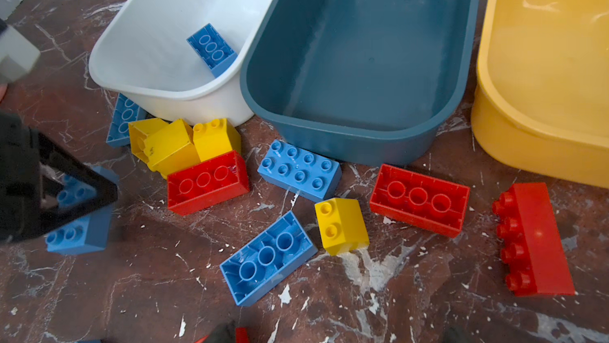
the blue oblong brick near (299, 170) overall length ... 2.6 in
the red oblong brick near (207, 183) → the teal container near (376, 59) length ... 7.7 in
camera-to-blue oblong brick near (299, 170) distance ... 8.9 in
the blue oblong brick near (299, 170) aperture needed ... 1.3 in
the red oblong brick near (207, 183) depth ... 9.1 in
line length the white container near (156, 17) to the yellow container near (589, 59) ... 16.8 in
